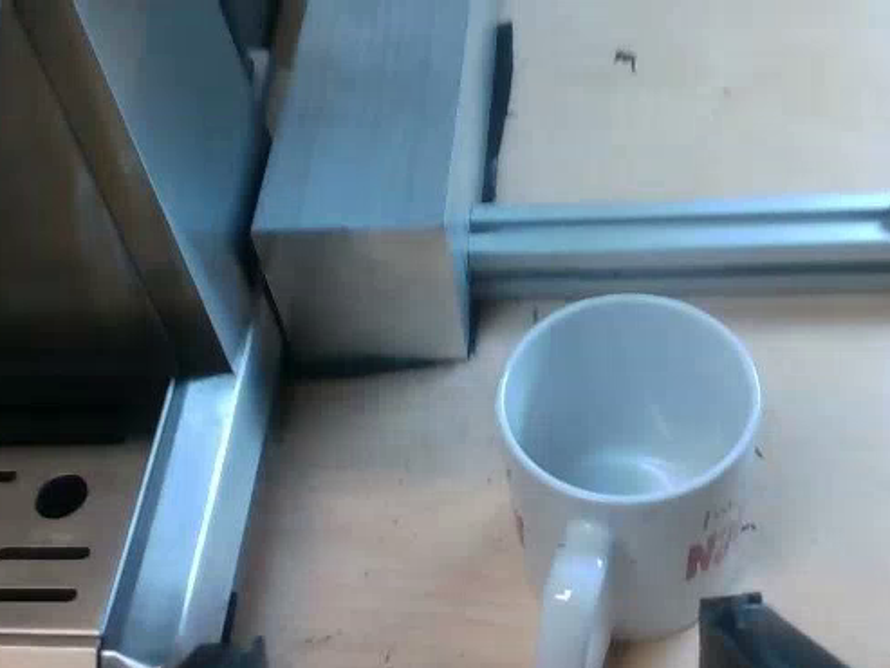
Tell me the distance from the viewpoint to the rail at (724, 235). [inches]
18.1 inches
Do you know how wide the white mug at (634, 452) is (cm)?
7.4 centimetres
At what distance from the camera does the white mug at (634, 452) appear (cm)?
40.6 centimetres
